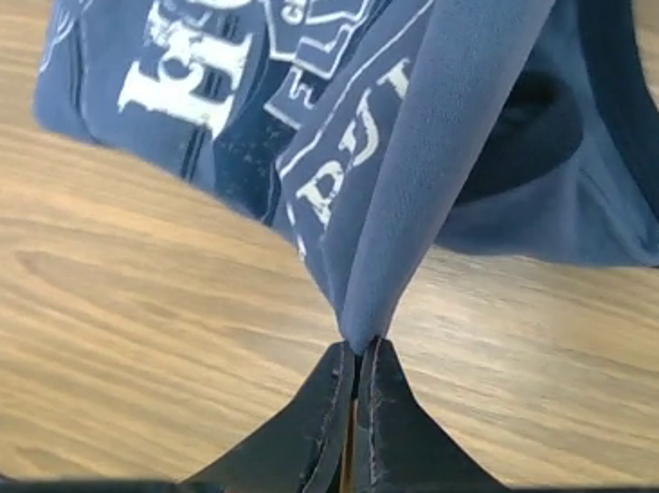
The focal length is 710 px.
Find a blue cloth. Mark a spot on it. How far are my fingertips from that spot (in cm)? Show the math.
Where the fingertips would meet: at (361, 360), depth ≈ 14.9 cm
Blue cloth: at (344, 6), depth ≈ 20.1 cm
Forward = object depth − fingertip depth = 20.1 − 14.9 = 5.2 cm
Right of the fingertips ≈ -0.7 cm
Down from the fingertips ≈ -9.3 cm
Distance = √(forward² + right² + down²) = √(5.2² + (-0.7)² + (-9.3)²) = 10.7 cm
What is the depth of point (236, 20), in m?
0.216
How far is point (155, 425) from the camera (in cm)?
29.7
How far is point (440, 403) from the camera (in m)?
0.244
